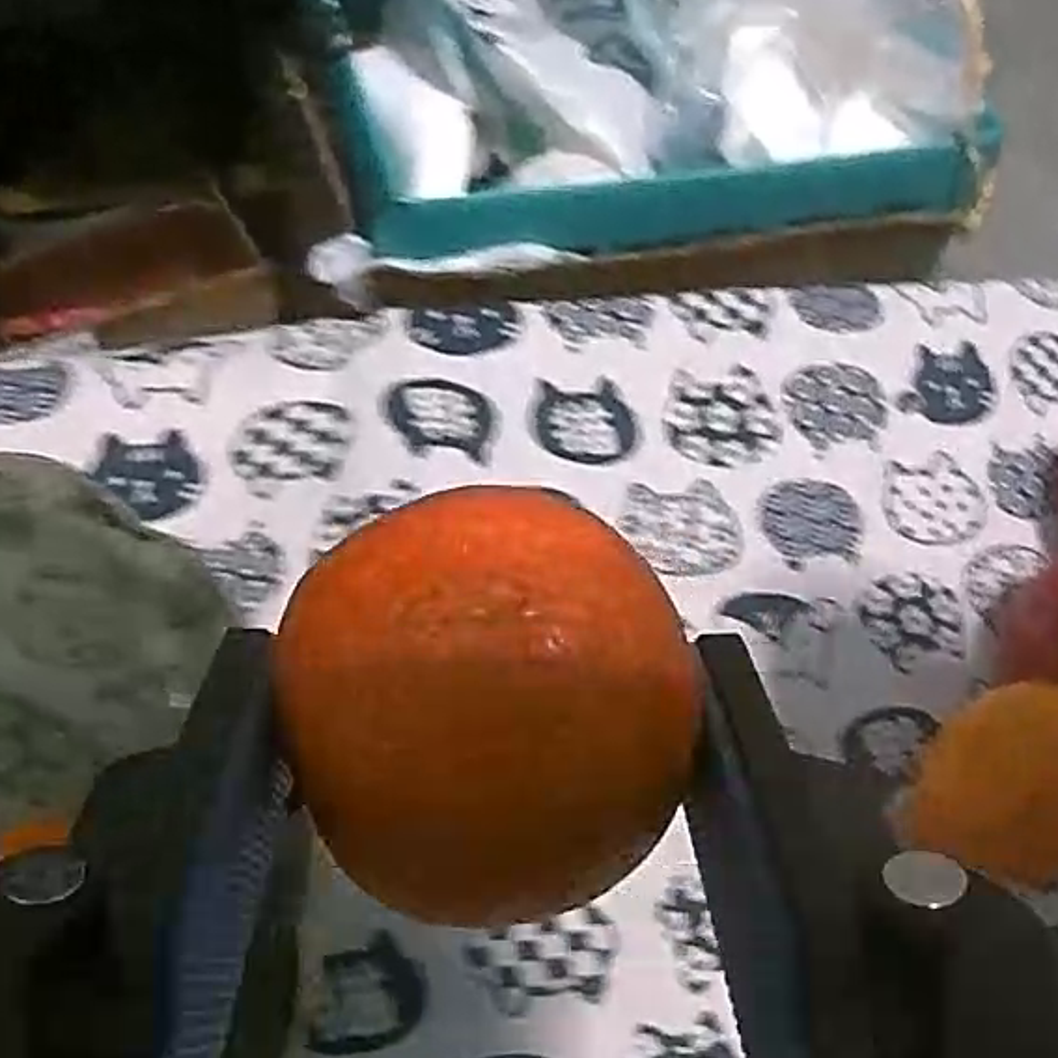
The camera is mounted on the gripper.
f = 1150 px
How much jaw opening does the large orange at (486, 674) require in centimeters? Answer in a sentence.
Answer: It measures about 3.8 cm.
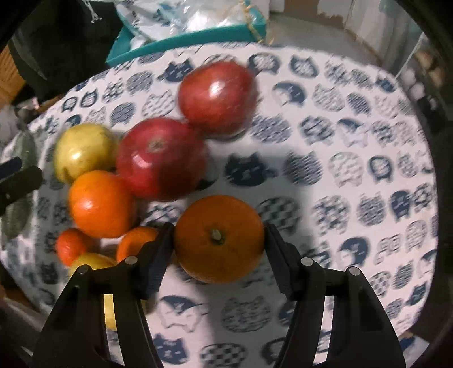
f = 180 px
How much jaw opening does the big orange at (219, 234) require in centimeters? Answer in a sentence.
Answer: It measures about 5.3 cm.
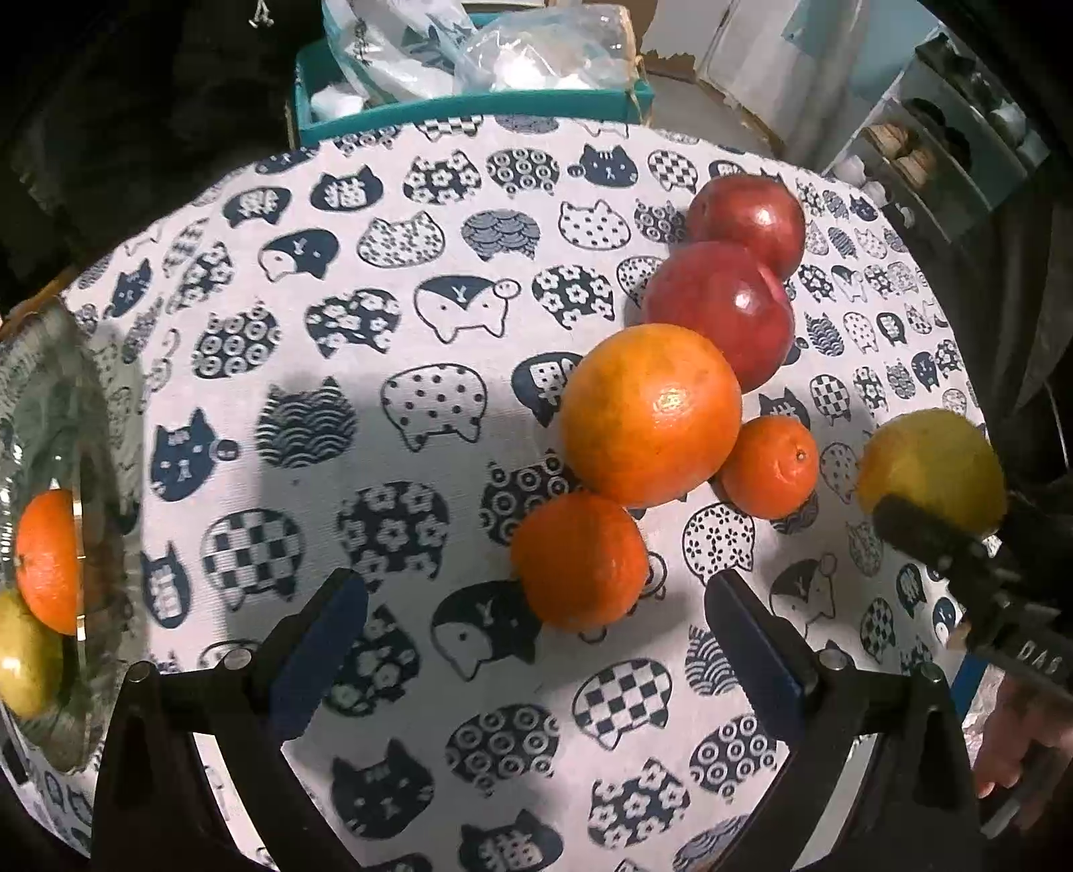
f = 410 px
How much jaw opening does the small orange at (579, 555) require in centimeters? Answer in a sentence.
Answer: It measures about 3.8 cm.
